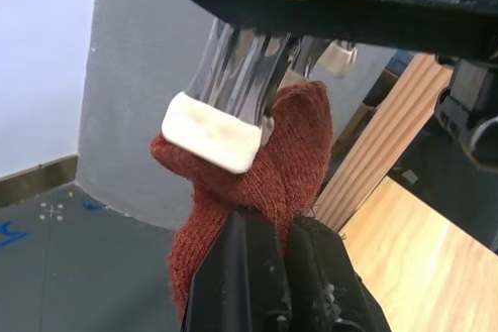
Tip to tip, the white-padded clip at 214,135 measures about 2.0 cm.
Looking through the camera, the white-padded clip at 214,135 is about 7.9 cm away.
